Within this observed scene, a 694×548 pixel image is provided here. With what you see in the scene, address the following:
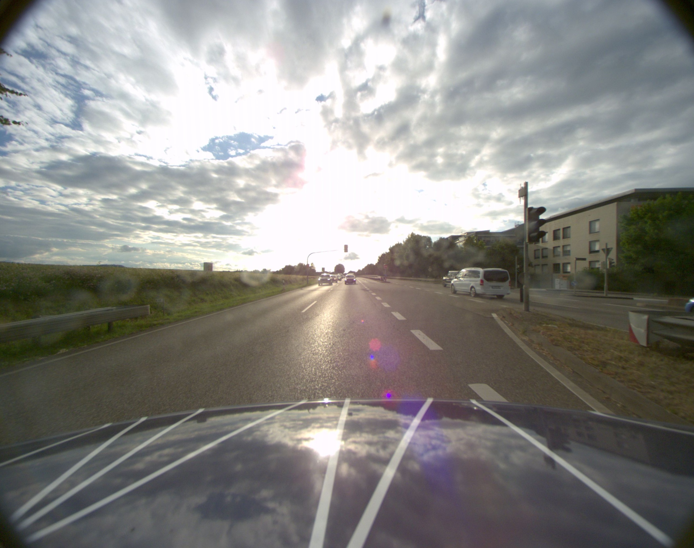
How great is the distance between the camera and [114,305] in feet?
34.5

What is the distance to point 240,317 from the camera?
974 cm

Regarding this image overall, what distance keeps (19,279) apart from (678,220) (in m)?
55.1

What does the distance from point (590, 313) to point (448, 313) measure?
21.0 feet

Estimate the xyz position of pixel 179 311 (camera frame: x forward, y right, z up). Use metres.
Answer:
(12.78, -8.84, -1.84)

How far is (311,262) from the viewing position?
40.6 meters

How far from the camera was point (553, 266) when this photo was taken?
50.3 meters

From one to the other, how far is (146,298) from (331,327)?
1086 centimetres

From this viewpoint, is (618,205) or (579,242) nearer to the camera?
(618,205)

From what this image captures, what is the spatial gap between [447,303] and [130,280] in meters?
16.4

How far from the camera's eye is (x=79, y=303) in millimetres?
9531

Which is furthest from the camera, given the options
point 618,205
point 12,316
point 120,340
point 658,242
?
point 618,205

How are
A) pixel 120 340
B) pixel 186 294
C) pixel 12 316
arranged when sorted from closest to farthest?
pixel 120 340 → pixel 12 316 → pixel 186 294

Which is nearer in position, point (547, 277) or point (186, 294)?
point (186, 294)

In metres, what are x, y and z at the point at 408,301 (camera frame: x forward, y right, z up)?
(13.83, 3.39, -1.41)

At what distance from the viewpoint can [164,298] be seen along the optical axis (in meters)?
13.3

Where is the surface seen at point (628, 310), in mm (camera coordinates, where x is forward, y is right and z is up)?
(11961, 13752, -1662)

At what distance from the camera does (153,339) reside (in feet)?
21.9

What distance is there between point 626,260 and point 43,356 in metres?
53.8

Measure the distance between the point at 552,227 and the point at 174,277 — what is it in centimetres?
6454

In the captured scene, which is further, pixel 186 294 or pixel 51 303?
pixel 186 294

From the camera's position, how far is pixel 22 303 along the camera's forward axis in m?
7.99

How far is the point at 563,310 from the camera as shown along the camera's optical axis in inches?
439
